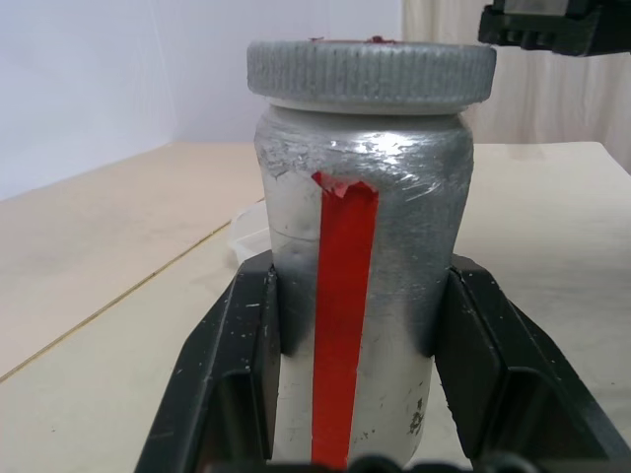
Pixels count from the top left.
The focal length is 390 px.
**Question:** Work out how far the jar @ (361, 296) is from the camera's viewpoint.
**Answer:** Depth: 0.070 metres.

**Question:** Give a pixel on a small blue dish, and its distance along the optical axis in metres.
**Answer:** I can't tell, because I don't see any small blue dish.

